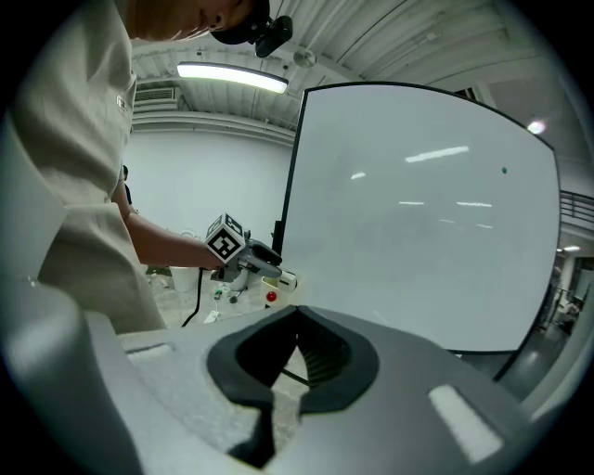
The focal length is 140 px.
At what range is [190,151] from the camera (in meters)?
1.85

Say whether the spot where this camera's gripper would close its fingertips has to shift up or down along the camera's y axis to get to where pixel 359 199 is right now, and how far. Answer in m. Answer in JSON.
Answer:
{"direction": "up", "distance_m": 0.165}

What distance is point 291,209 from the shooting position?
493 millimetres

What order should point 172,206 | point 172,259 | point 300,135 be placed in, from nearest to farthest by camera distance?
point 172,259 < point 300,135 < point 172,206

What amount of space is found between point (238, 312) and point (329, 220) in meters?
1.63

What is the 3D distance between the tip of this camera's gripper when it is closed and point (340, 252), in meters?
0.35

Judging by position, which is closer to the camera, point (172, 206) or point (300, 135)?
point (300, 135)

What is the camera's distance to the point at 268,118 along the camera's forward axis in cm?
205.5

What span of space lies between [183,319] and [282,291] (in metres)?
1.53

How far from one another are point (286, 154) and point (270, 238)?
1.70 meters

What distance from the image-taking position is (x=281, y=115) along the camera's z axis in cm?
197.4

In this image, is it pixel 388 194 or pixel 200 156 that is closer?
pixel 388 194

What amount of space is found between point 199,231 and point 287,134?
227.1 centimetres

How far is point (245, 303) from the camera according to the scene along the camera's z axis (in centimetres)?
167.7

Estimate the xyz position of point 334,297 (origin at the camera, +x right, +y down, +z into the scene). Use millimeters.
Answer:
(125, 203, 445)

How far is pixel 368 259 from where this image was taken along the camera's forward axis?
39.1cm

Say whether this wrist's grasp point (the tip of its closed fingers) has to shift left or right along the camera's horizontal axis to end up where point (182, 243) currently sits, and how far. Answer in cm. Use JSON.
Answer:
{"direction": "left", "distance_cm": 24.1}

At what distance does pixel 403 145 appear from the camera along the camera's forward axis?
1.035 feet

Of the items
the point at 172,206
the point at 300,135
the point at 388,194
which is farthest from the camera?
the point at 172,206

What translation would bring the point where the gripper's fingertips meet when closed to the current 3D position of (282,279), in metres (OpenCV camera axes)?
(-0.037, 0.071, 0.293)

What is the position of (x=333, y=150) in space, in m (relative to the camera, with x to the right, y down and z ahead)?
(0.118, -0.286, 0.412)

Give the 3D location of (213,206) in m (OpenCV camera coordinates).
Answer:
(-1.465, -0.538, 2.189)

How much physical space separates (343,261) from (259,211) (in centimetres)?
234.1

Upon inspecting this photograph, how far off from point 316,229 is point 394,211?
247 millimetres

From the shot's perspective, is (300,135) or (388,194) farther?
(300,135)

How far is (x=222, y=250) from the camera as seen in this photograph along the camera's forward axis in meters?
0.27

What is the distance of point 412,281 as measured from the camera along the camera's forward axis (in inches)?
13.19
